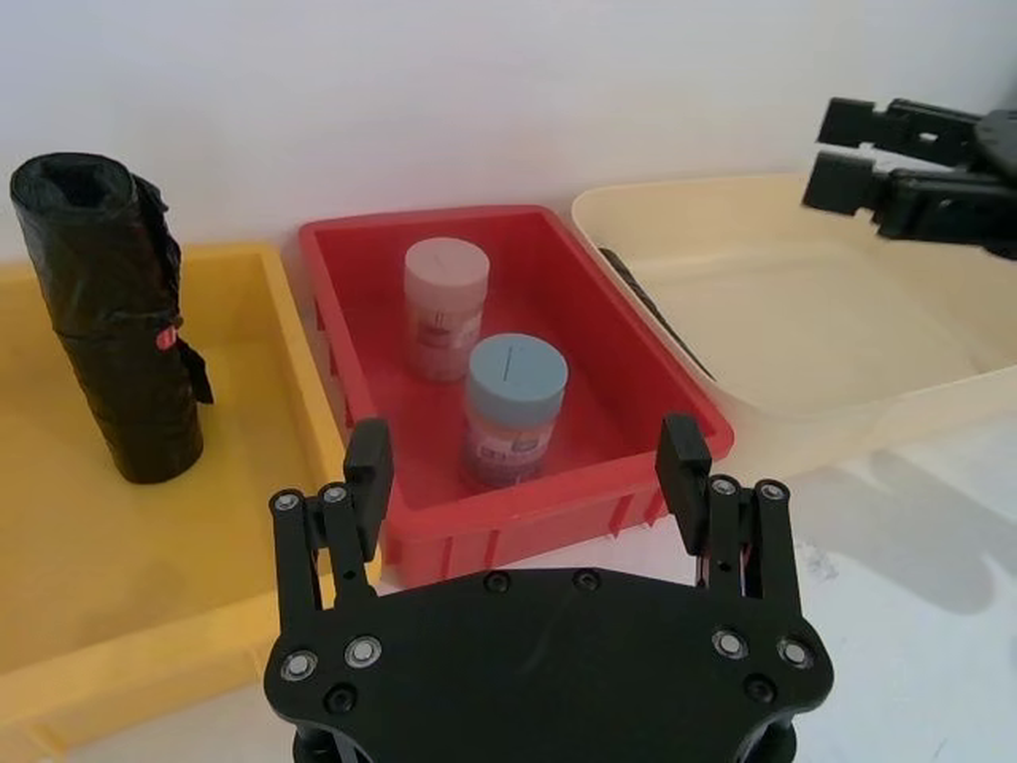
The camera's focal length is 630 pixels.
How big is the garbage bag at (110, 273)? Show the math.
Real size ≈ 16.0 cm
Opposite edges: (72, 152), (175, 473)
Apparent size = √((175 - 72)² + (473 - 152)²) = 337 px
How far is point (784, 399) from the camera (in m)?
0.45
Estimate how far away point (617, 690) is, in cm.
9.3
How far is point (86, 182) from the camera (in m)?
0.24
